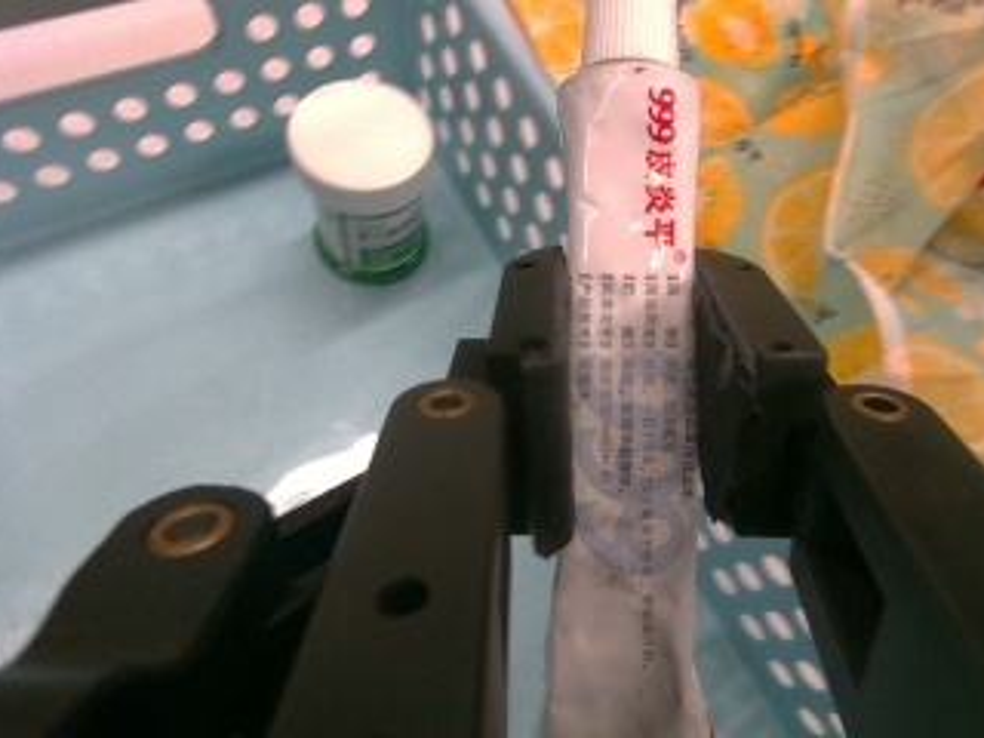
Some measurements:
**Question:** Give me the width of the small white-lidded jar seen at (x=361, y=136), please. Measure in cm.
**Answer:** Close to 3.4 centimeters.

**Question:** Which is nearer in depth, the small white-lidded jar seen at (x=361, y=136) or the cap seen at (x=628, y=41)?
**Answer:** It's the cap.

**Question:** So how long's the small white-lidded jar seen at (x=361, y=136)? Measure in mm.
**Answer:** Roughly 64 millimeters at its longest.

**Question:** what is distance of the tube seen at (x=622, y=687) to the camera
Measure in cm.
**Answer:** I'd say 9.4 centimeters.

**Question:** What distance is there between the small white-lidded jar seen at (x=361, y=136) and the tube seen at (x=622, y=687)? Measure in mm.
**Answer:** Just about 163 millimeters.

